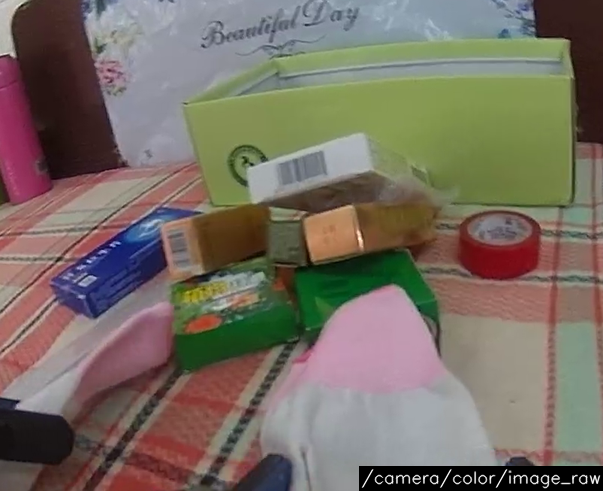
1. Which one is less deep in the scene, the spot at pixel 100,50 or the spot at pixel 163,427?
spot at pixel 163,427
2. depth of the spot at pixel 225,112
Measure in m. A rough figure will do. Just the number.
0.40
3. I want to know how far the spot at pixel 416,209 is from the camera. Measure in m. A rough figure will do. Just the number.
0.30
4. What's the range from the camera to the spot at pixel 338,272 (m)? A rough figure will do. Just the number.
0.28
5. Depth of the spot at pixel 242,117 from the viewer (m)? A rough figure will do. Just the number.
0.40
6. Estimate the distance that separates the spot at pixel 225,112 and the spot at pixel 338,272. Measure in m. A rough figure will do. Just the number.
0.18
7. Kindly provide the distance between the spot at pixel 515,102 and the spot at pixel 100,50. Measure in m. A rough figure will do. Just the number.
0.50
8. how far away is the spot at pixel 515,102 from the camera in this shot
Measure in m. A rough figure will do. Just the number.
0.32
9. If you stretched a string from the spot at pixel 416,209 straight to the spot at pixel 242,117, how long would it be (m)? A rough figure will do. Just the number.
0.16
